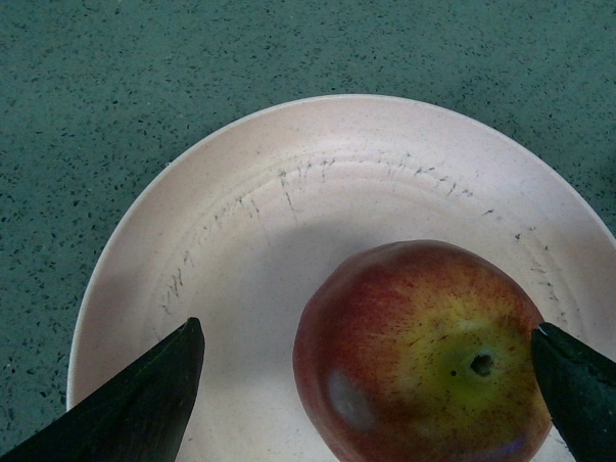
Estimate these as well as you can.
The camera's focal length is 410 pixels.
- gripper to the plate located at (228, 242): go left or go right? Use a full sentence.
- Measured against the claw, the plate located at (228, 242) lies left.
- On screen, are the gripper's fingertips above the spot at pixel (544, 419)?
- Yes.
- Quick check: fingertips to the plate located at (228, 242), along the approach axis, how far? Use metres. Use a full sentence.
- Along the tool axis, the plate located at (228, 242) sits beyond the tool tip by 0.077 m.
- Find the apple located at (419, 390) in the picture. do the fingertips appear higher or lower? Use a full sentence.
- In the picture, the fingertips appear higher than the apple located at (419, 390).
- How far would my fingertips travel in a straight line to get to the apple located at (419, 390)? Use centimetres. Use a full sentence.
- The apple located at (419, 390) lies roughly 1.8 cm from the fingertips.
